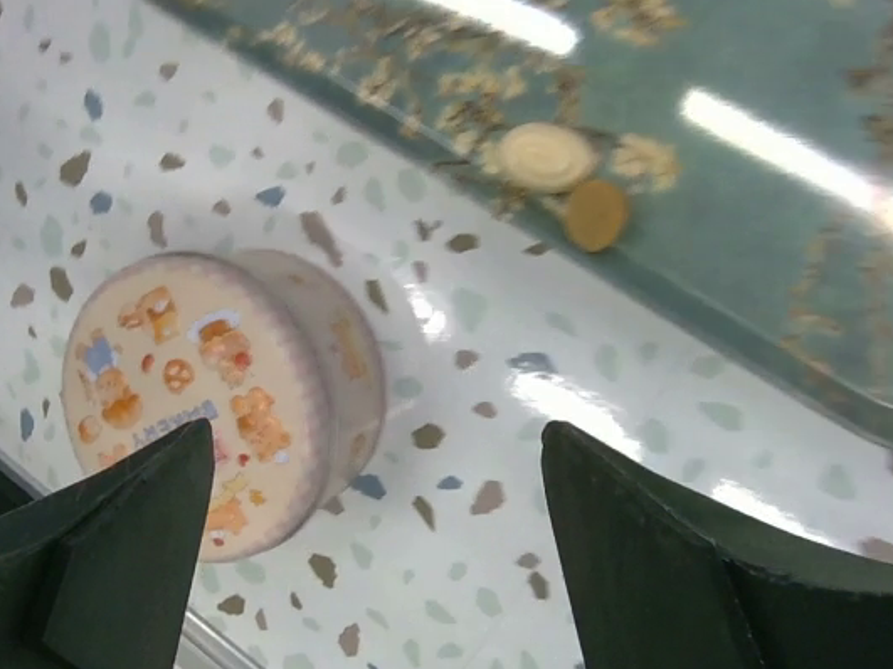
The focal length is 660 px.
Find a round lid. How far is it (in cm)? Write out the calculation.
Position in the image: (180, 340)
Edge pixels: (83, 310), (321, 490)
Span in the image = sqrt((321 - 83)**2 + (490 - 310)**2) = 298 px
True span ~ 13.0 cm
Depth = focal length * true span / span in the image = 660 * 13.0 / 298 = 28.8 cm
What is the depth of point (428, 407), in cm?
30.8
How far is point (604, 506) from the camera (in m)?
0.109
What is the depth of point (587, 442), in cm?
12.8
